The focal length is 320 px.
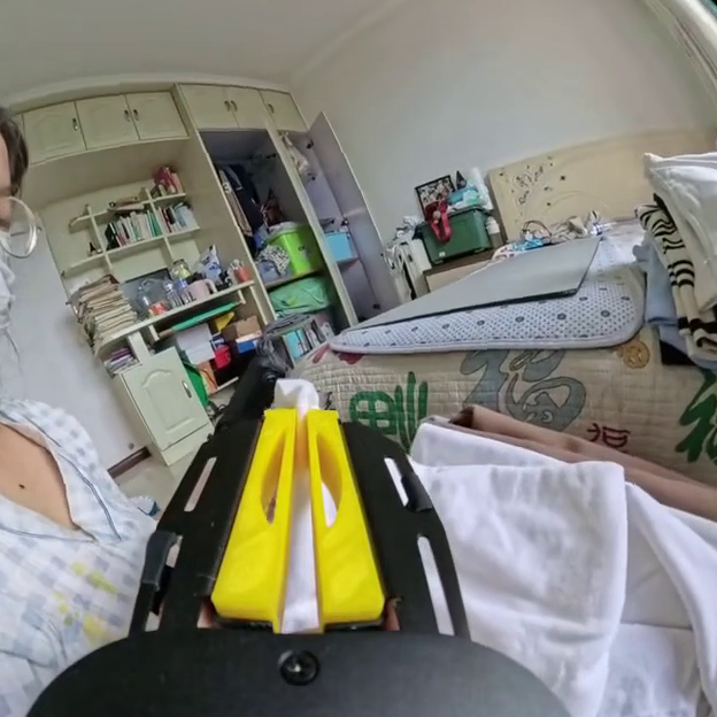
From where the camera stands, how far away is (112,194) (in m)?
2.288

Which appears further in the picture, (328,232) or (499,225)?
(328,232)

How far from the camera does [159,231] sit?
8.117 feet

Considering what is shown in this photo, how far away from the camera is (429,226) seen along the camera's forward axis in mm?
2693

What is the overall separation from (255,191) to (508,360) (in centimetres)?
323.7

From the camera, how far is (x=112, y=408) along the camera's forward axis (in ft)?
7.174

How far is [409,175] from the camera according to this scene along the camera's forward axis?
288.8 cm

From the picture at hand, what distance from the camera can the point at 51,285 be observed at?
1856mm

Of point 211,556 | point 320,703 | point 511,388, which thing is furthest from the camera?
point 511,388

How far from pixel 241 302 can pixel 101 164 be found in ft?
5.804

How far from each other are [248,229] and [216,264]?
42.5cm

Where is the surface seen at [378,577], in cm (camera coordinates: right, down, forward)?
(0.6, 4.5, 5.8)

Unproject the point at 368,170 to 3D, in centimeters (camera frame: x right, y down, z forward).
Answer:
(15.2, -189.9, 307.0)

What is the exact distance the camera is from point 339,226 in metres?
3.449

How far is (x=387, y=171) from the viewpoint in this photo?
2977 mm

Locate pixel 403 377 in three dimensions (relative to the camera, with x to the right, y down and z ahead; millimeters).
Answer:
(76, 30, 542)

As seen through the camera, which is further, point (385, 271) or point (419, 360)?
point (385, 271)

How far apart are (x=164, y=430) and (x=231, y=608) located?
2.430 meters

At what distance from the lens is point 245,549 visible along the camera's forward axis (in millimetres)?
60

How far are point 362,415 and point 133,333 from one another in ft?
6.748

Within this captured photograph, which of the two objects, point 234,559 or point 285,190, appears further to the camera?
point 285,190

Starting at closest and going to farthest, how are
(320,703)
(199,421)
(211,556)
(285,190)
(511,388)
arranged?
1. (320,703)
2. (211,556)
3. (511,388)
4. (199,421)
5. (285,190)

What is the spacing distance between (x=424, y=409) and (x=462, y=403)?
0.216 ft
